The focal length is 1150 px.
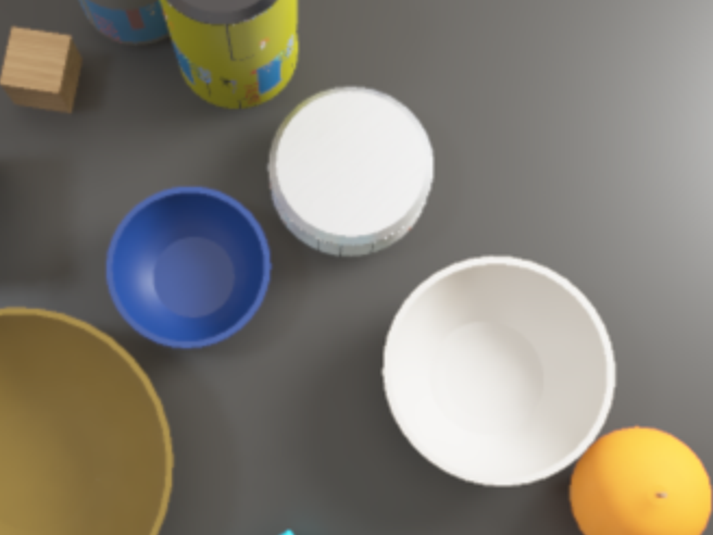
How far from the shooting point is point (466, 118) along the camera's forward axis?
0.640 metres

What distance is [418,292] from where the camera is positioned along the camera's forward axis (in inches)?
22.62

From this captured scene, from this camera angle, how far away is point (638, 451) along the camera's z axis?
55.3 centimetres

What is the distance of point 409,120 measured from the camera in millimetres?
602

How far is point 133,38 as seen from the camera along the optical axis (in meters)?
0.625

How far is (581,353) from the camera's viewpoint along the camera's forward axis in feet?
1.945

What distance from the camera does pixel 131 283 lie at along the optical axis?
60.1 cm

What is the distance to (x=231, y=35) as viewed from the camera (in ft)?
1.750
